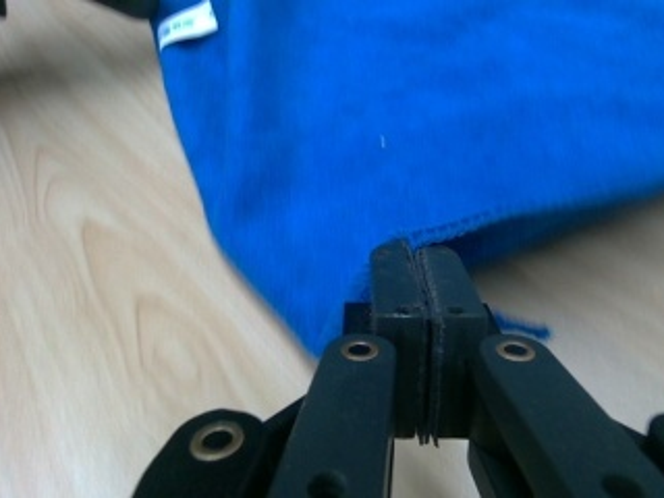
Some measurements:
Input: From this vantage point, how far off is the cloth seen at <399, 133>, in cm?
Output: 19.1cm
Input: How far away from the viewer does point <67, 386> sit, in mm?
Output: 165mm
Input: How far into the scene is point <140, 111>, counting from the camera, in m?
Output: 0.248m
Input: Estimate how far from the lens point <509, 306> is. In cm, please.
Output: 14.3cm
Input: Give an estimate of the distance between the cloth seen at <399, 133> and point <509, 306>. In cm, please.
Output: 8.8cm
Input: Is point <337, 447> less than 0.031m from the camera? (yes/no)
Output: No
